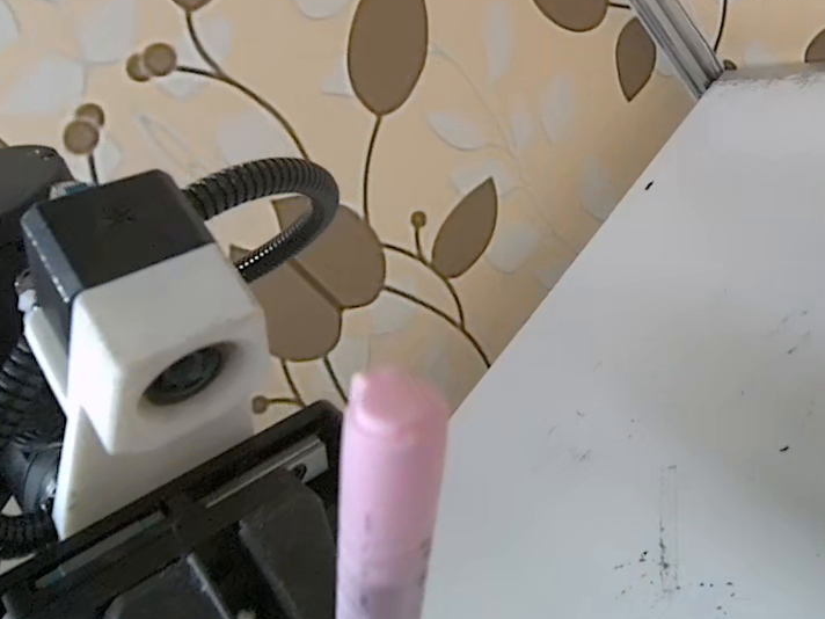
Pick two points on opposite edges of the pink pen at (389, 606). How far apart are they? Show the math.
Physical span: about 1.3 cm
Opposite edges: (336, 602), (422, 610)
Span in the image = sqrt((422 - 336)^2 + (610 - 602)^2) = 86 px
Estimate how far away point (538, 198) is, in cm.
87.7
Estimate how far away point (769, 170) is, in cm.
69.1
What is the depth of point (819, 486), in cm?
44.7
